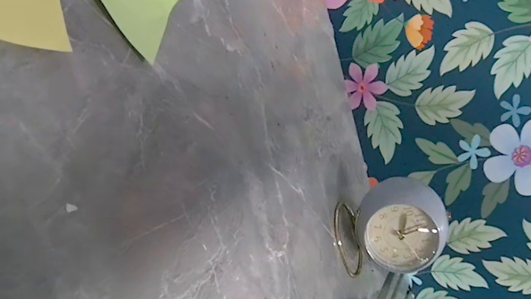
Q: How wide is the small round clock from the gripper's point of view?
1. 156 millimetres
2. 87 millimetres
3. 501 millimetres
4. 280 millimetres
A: 2
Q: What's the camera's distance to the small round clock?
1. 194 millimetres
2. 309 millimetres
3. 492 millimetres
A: 3
